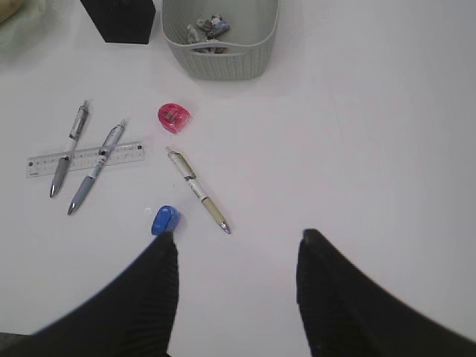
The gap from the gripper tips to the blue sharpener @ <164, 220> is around 32.9cm.
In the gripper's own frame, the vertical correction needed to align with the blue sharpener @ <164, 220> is 16.7cm down.
